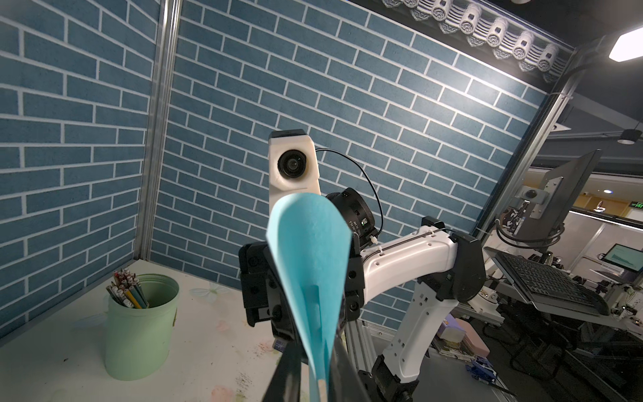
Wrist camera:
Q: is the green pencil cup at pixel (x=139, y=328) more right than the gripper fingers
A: No.
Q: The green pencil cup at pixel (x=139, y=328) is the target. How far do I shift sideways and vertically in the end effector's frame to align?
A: The gripper should go 12.0 inches left and 9.9 inches down.
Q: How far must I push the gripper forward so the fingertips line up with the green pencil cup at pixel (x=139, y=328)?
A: Roughly 8.0 inches ahead of the tips.
